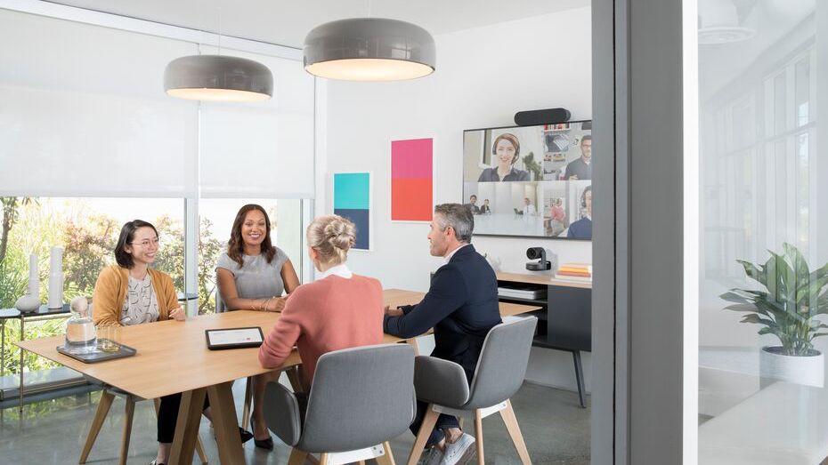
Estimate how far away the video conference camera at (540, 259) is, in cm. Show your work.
Edge pixels: (525, 264), (552, 264)
Actual size ≈ 19.8 cm
Size in the image = 552 - 525 = 27 px
Focal length ≈ 690 px
Distance = focal length * actual size / size in the image = 690 * 19.8 / 27 = 506.0 cm
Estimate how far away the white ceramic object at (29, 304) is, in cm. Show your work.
Edge pixels: (14, 304), (40, 304)
Actual size ≈ 17.7 cm
Size in the image = 40 - 14 = 26 px
Distance = focal length * actual size / size in the image = 690 * 17.7 / 26 = 469.7 cm
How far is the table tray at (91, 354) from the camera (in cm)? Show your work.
Edge pixels: (59, 353), (136, 349)
Actual size ≈ 32.0 cm
Size in the image = sqrt((136 - 59)^2 + (353 - 349)^2) = 77 px
Distance = focal length * actual size / size in the image = 690 * 32.0 / 77 = 286.8 cm
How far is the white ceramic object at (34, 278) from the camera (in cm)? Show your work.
Edge pixels: (35, 253), (32, 297)
Actual size ≈ 30.4 cm
Size in the image = sqrt((35 - 32)^2 + (297 - 253)^2) = 44 px
Distance = focal length * actual size / size in the image = 690 * 30.4 / 44 = 476.7 cm
